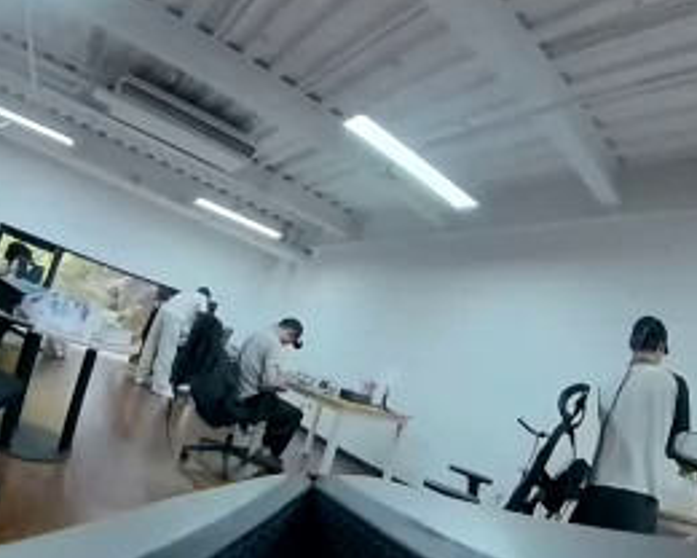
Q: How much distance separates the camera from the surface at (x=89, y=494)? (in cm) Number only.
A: 155
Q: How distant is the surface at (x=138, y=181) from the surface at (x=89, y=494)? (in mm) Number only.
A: 3631
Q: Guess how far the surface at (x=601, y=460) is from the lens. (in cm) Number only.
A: 146
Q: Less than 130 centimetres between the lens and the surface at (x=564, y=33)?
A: no
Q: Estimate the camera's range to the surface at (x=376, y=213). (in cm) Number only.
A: 481
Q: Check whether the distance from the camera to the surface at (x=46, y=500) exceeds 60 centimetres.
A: yes
